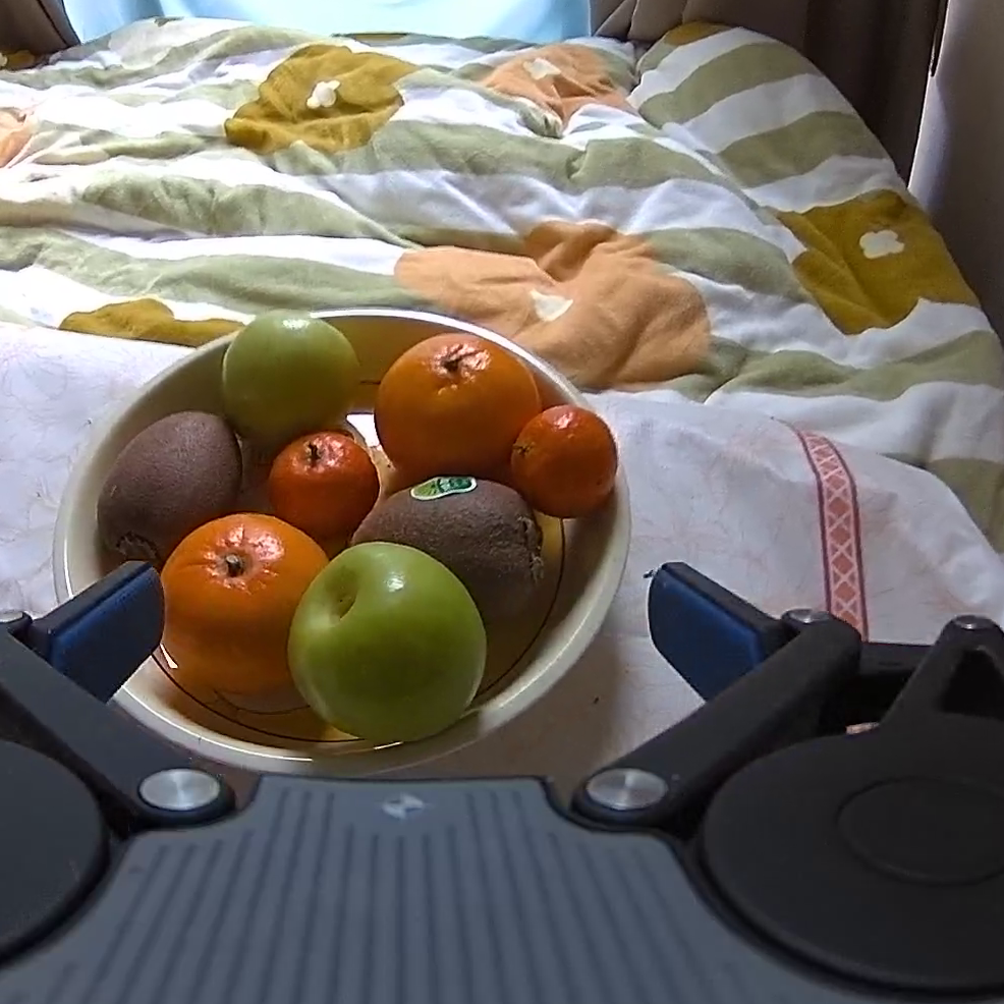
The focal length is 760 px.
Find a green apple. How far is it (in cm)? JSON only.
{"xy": [386, 638], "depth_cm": 17.7}
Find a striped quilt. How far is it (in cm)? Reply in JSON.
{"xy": [680, 221], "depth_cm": 69.0}
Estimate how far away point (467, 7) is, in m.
1.330
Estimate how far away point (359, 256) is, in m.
0.704
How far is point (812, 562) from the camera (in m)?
0.252
